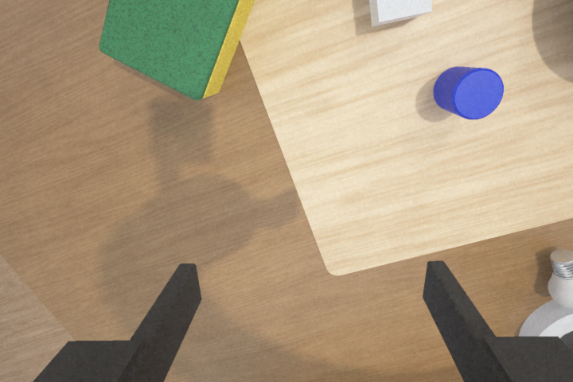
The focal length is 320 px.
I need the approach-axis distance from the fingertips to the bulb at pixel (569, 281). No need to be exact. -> Estimated 0.13 m.
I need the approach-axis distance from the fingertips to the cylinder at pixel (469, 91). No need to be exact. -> Estimated 0.11 m.
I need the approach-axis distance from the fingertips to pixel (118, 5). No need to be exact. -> Estimated 0.11 m.
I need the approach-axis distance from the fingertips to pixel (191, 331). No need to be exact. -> Estimated 0.16 m.
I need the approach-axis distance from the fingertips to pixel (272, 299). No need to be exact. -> Estimated 0.16 m.
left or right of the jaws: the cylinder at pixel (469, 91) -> The answer is right.
